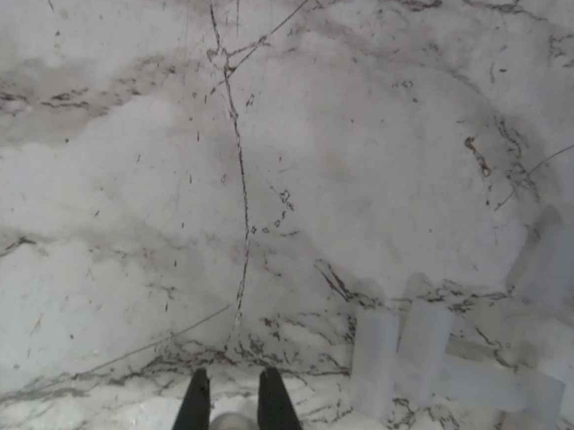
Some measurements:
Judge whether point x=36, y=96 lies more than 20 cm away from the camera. nope
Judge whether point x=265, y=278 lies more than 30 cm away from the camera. nope
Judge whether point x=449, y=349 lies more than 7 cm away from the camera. yep
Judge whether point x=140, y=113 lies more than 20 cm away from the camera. nope
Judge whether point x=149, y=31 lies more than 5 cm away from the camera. yep
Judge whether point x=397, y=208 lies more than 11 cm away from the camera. yep
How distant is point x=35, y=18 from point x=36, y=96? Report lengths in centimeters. roughly 2.5 cm
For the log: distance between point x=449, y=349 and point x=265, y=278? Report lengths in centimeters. roughly 8.6 cm
